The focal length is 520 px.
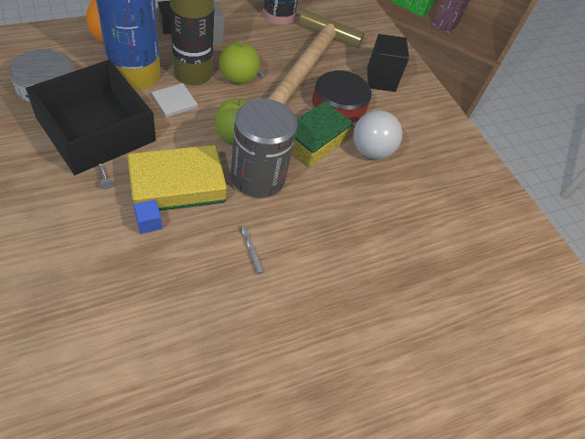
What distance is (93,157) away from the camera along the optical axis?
2.133 ft

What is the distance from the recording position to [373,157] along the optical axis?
72.1 cm

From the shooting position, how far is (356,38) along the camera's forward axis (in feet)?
2.85

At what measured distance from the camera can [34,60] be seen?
0.71 meters

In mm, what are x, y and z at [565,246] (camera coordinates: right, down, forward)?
(361, 36, 704)

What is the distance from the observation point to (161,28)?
844 millimetres

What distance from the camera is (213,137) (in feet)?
2.37

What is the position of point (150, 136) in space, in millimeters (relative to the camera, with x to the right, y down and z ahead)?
(-192, -112, 691)

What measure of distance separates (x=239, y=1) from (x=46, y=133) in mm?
431

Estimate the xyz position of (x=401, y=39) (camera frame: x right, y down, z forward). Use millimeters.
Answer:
(168, -276, 805)

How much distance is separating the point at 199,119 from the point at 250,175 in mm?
161

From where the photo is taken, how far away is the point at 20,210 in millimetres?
610

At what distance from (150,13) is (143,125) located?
0.493ft

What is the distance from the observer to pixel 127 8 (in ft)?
2.12

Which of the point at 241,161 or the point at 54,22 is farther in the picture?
the point at 54,22

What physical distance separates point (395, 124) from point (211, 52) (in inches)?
11.33

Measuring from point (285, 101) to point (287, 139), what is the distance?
0.19 m

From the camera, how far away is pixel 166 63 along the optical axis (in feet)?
2.62

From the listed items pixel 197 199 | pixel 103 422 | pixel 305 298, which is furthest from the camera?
pixel 197 199

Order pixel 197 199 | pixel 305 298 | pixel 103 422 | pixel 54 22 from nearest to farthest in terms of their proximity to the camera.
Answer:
pixel 103 422 < pixel 305 298 < pixel 197 199 < pixel 54 22

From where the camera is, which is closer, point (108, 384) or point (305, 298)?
point (108, 384)

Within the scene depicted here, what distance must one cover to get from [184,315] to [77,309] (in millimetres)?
116
